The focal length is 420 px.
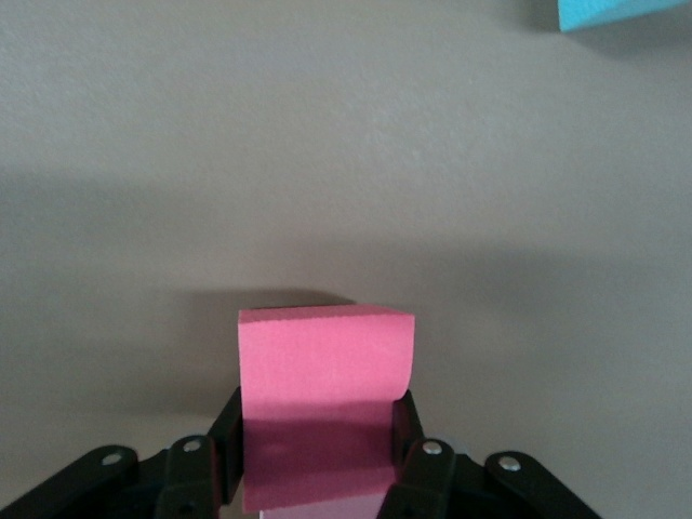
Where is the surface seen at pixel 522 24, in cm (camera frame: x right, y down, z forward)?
(8.1, -11.2, 19.4)

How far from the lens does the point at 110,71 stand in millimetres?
167

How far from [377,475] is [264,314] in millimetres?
71

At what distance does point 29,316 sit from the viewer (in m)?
0.180

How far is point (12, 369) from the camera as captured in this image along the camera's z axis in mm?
183

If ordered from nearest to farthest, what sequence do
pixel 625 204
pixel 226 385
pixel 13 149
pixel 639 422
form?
pixel 13 149 → pixel 226 385 → pixel 625 204 → pixel 639 422

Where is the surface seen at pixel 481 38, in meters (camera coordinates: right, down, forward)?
(0.061, -0.104, 0.192)

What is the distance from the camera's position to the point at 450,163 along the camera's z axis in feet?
0.662

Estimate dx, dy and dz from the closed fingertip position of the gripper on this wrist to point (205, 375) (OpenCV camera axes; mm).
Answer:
(-59, -9, 36)

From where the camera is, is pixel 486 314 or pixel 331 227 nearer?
pixel 331 227

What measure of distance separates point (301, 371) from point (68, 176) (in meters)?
0.128

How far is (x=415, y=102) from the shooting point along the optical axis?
7.57 inches

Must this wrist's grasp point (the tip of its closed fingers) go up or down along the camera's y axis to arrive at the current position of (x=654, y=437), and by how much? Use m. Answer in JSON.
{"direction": "down", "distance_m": 0.049}

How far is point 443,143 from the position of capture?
19.9cm

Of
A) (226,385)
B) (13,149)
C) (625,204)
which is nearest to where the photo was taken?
(13,149)

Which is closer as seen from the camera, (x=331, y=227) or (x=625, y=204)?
(x=331, y=227)

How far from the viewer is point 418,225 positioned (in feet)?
0.674

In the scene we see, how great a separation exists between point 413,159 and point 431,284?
2.48 inches

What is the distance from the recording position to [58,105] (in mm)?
166

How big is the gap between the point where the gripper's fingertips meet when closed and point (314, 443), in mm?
24

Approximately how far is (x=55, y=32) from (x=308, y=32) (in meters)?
0.098

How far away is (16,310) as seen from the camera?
17.8cm

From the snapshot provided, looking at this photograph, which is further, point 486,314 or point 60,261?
point 486,314

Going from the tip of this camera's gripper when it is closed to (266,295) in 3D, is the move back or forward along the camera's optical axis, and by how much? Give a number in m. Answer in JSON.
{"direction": "forward", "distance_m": 0.034}

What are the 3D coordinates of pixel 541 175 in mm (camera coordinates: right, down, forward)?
(98, -45, 213)

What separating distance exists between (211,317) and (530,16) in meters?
0.205

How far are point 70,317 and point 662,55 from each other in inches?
12.26
